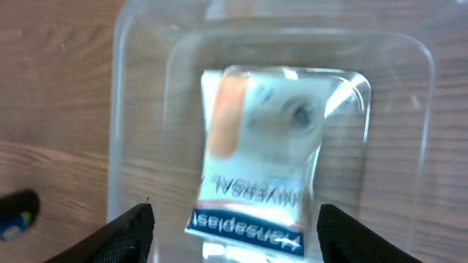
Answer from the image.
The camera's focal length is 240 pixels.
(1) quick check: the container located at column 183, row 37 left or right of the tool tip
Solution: left
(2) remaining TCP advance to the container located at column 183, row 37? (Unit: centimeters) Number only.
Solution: 13.8
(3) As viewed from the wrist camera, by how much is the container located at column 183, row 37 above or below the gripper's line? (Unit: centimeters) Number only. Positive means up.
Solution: 6.0
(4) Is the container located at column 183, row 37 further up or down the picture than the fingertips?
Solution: up
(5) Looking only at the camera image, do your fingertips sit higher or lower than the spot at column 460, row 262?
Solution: higher
